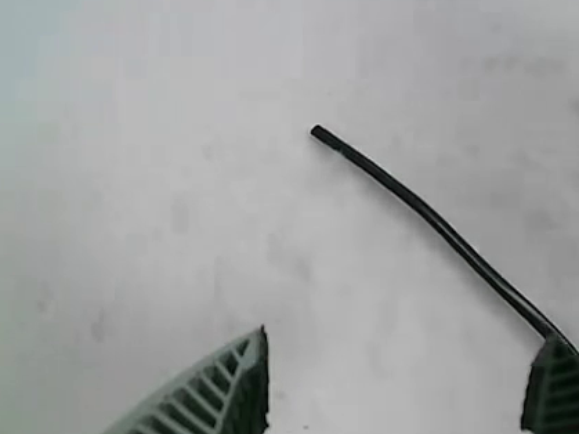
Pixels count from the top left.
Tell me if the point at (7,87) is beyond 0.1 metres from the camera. Yes
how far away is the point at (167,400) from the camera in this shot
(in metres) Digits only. 0.10
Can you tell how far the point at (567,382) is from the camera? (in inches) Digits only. 4
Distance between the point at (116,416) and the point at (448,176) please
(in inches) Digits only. 6
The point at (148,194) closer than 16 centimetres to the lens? No
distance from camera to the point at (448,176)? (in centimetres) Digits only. 22
